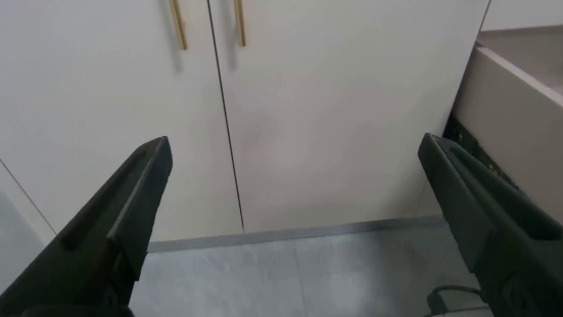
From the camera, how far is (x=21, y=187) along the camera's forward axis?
580 millimetres

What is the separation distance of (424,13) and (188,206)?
0.53 meters

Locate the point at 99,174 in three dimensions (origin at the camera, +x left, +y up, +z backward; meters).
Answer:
(0.328, -0.028, -0.589)

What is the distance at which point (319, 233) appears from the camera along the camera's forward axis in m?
0.88

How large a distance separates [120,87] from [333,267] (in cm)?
61.3

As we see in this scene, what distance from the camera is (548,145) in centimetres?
43.7

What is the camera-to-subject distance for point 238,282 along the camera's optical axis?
2.582ft

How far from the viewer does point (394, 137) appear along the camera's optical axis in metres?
0.64

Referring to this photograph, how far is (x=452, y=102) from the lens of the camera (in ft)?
1.98

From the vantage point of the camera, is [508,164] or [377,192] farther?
[377,192]

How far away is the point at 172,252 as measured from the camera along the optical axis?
33.29 inches

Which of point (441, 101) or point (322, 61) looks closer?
point (322, 61)

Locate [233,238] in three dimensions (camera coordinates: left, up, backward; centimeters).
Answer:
(12.5, -20.4, -85.1)

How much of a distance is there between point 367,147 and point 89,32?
19.22 inches

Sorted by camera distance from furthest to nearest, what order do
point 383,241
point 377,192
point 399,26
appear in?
1. point 383,241
2. point 377,192
3. point 399,26

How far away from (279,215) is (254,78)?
33.2 centimetres

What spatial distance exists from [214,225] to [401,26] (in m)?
0.52

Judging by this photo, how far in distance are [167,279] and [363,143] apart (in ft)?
1.82

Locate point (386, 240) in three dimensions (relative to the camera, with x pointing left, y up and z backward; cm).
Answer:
(-26.9, -21.2, -87.2)

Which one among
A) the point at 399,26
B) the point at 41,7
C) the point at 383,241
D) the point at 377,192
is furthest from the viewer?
the point at 383,241

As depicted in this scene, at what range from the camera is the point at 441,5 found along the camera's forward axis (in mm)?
487

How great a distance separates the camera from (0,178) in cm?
56.2
